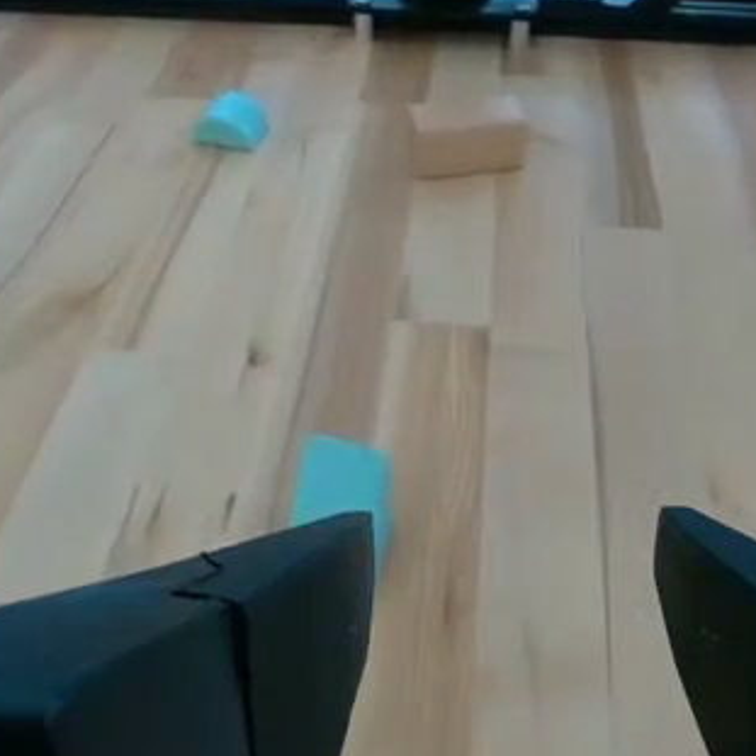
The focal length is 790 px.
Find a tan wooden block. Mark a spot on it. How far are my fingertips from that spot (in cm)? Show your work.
Where the fingertips would meet: pixel (513, 547), depth ≈ 11.0 cm
Tan wooden block: pixel (467, 134), depth ≈ 42.3 cm
Ahead = object depth − fingertip depth = 42.3 − 11.0 = 31.3 cm
Right of the fingertips ≈ 0.5 cm
Down from the fingertips ≈ -16.6 cm
Distance = √(ahead² + right² + down²) = √(31.3² + 0.5² + (-16.6)²) = 35.4 cm
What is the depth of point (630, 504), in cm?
29.9
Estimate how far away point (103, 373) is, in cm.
33.7
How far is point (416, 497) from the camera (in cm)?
30.0
